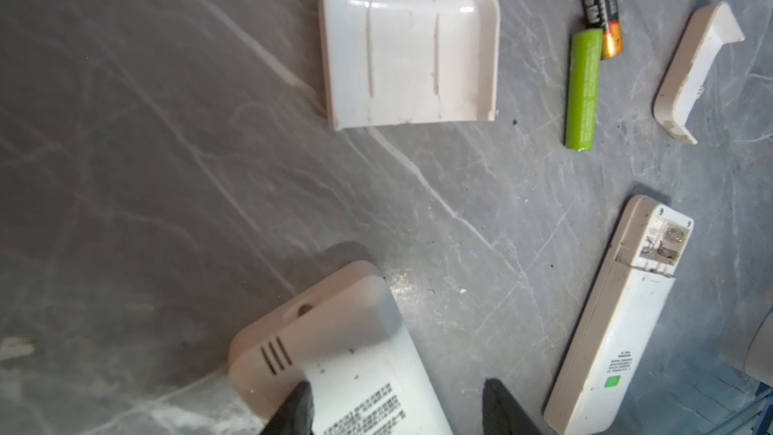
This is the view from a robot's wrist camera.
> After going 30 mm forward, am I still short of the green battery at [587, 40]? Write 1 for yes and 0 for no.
1
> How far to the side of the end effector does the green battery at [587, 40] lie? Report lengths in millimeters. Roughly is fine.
right: 75 mm
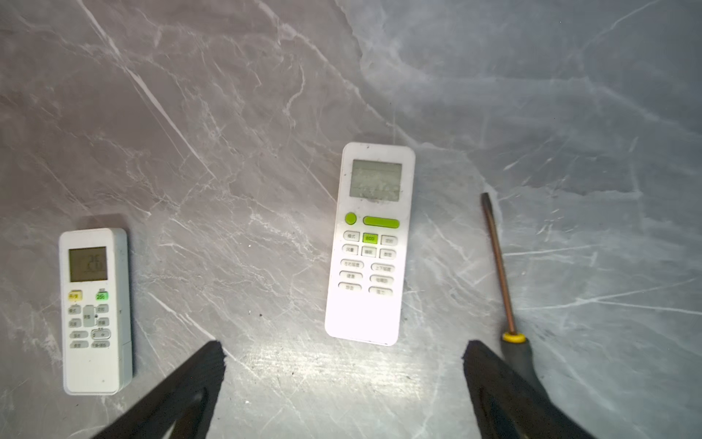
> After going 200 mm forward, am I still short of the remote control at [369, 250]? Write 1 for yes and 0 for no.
0
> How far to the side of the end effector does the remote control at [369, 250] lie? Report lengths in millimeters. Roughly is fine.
right: 22 mm
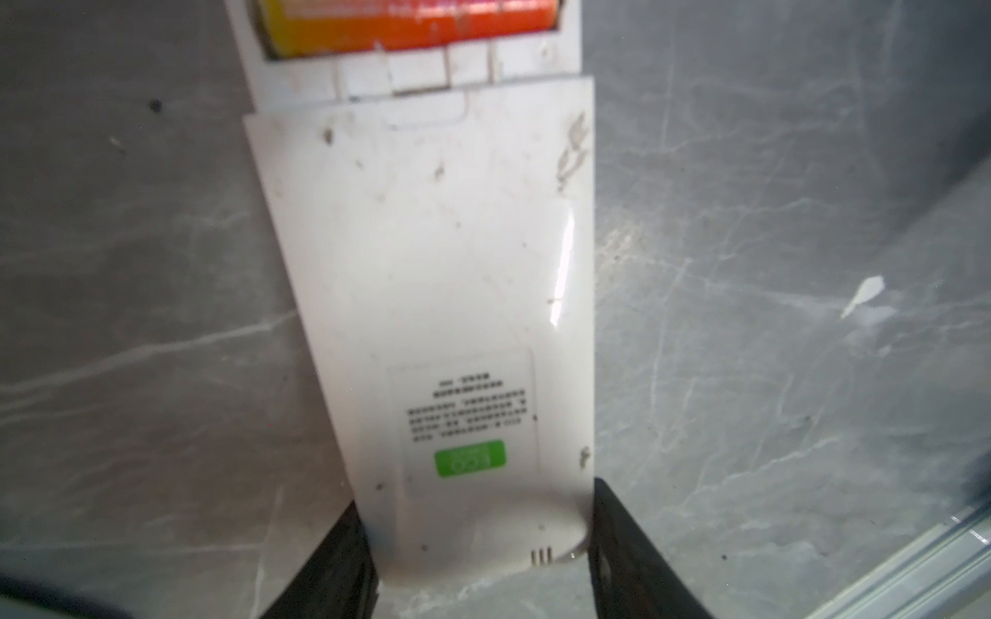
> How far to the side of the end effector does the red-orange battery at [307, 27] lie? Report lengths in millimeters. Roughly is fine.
left: 26 mm
